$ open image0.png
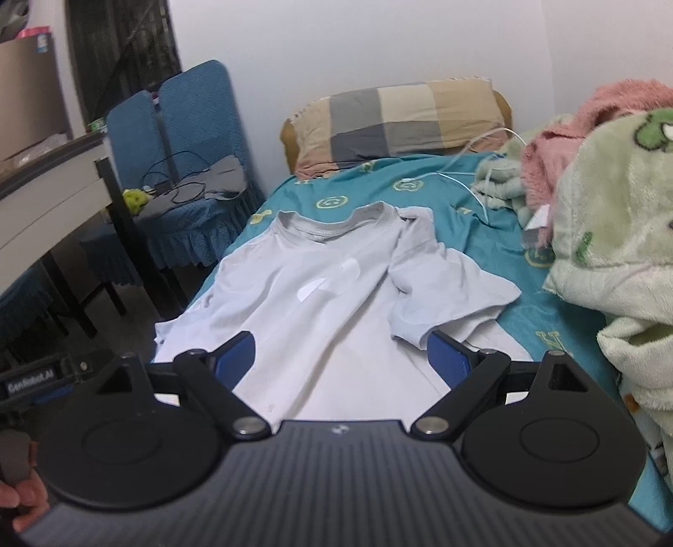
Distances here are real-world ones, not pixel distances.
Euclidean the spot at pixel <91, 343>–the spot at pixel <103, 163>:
100.7 cm
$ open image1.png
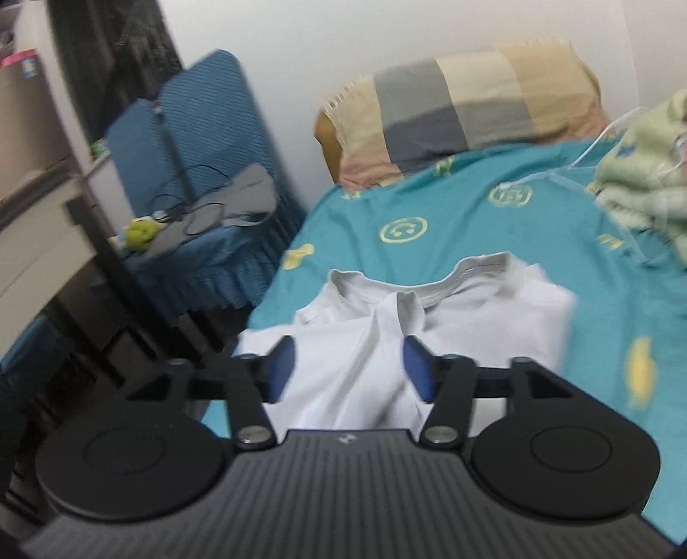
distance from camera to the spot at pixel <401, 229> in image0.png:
49.3 cm
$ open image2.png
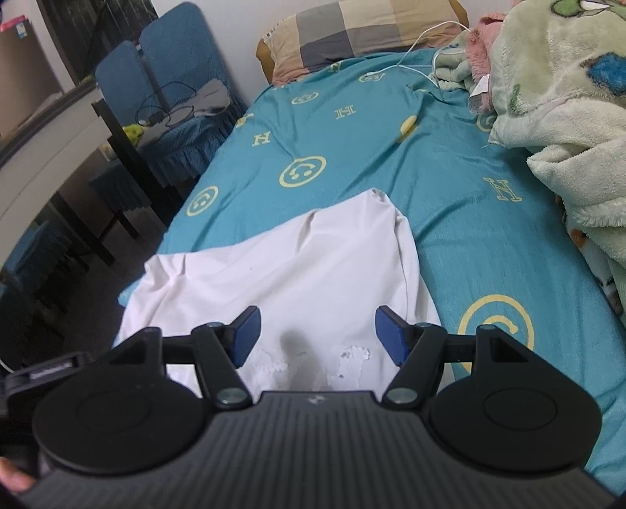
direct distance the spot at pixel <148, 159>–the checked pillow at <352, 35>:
90.9 cm
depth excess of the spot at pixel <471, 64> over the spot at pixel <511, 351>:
34.9 cm
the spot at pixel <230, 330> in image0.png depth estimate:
38.5 cm
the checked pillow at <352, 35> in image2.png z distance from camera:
77.6 cm
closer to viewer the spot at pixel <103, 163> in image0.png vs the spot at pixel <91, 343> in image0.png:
The spot at pixel <103, 163> in image0.png
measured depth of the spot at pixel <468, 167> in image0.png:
77.2 cm
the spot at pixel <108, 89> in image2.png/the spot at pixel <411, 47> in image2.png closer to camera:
The spot at pixel <411, 47> in image2.png
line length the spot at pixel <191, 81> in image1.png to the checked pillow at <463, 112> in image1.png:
93.3 cm
